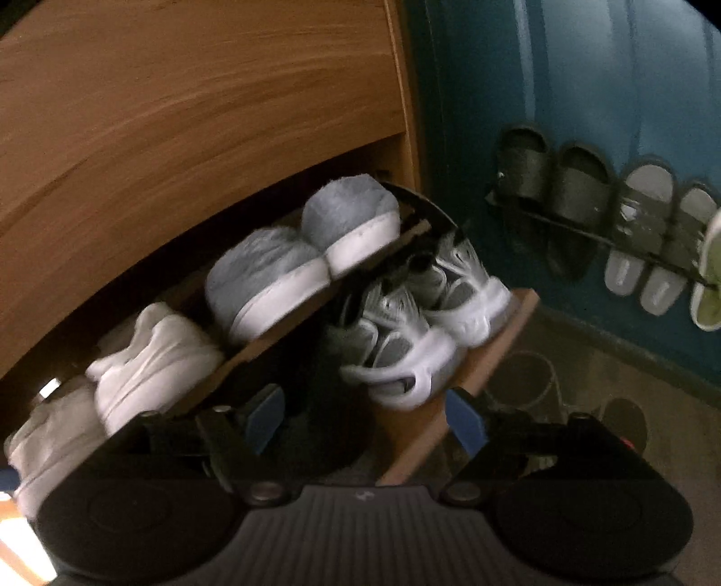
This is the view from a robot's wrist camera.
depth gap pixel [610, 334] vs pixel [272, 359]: 26.5 cm
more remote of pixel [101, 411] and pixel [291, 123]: pixel [291, 123]
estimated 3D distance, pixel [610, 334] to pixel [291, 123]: 67.1 cm
